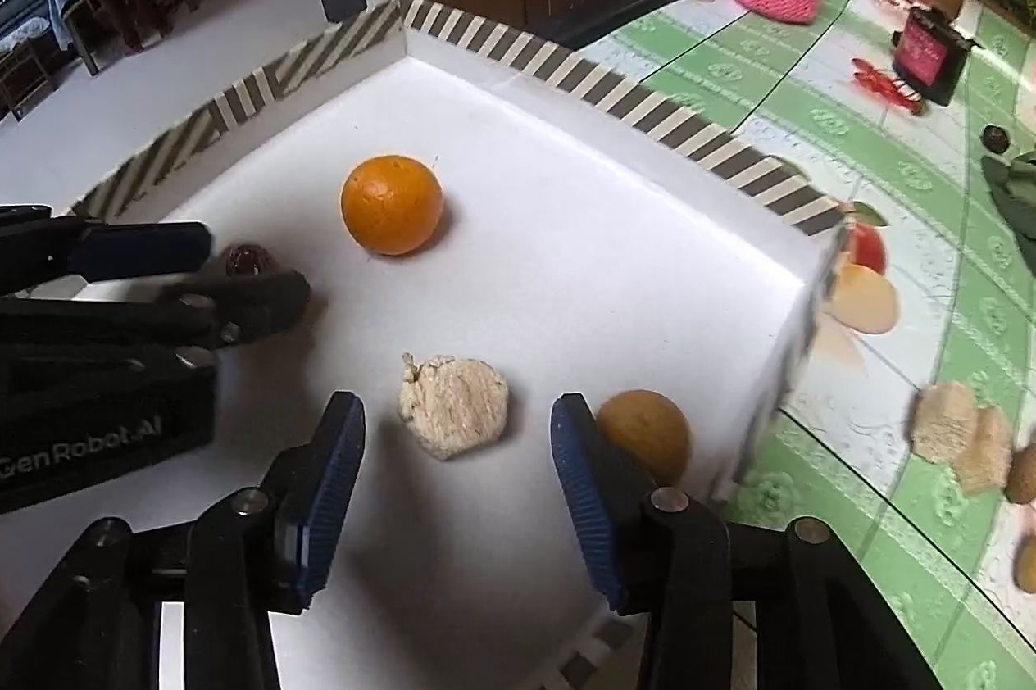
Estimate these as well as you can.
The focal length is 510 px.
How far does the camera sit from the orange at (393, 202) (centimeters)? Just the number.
15.8
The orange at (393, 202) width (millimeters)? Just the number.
33
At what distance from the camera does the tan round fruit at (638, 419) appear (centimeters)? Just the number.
11.3
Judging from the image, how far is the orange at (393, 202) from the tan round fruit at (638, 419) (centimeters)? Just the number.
9.7
